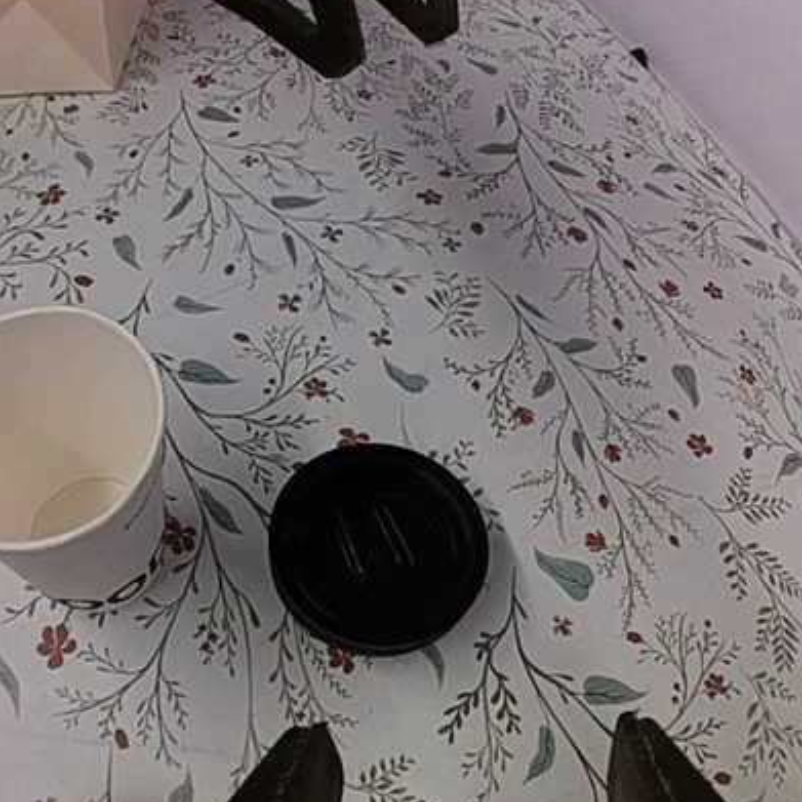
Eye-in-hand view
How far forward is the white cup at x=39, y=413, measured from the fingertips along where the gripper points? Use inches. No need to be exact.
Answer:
The white cup at x=39, y=413: 6 in.
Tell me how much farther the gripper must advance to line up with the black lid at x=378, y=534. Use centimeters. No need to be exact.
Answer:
About 18 cm.
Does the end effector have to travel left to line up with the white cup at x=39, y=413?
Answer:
Yes.
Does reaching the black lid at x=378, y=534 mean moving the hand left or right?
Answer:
Left, that's it.
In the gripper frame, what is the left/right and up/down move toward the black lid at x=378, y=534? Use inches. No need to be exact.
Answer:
Move the gripper 1 in left and 4 in down.
